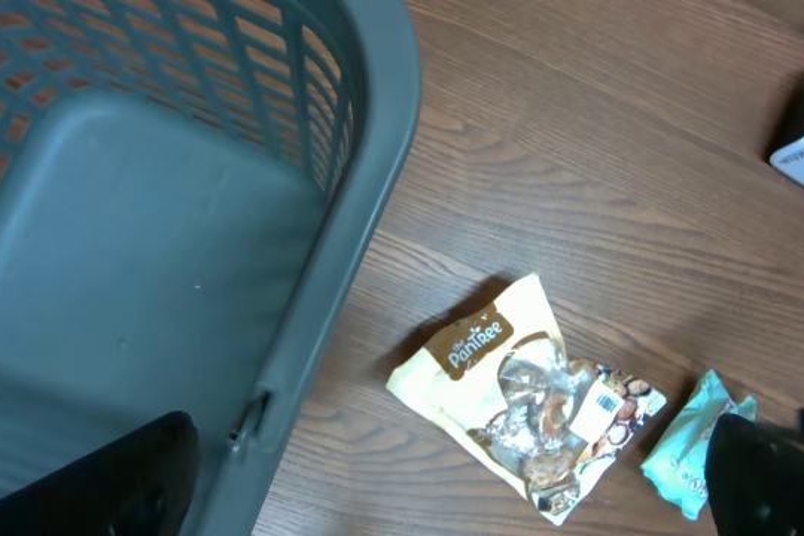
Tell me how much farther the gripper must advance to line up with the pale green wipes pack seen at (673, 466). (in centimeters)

Roughly 24.5 cm ahead of the tips.

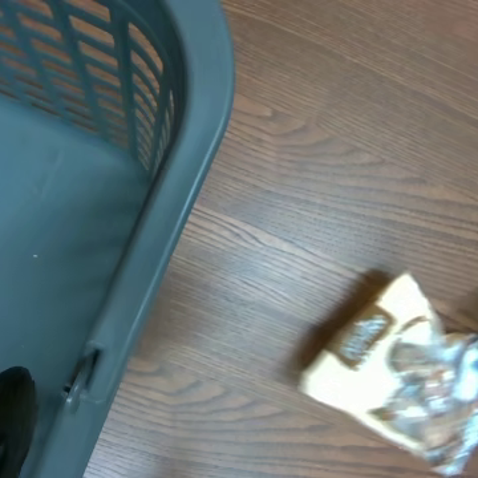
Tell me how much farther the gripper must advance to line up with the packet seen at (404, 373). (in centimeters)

Roughly 25.0 cm ahead of the tips.

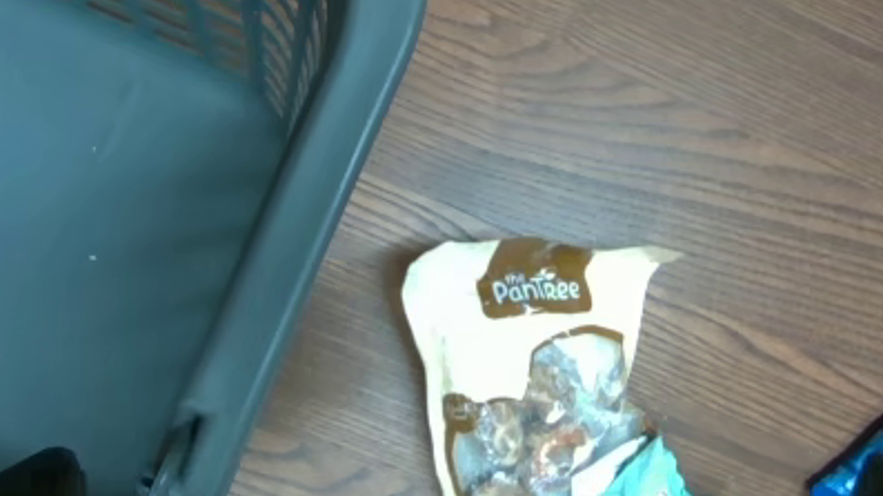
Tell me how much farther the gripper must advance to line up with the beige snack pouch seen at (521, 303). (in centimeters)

Roughly 27.3 cm ahead of the tips.

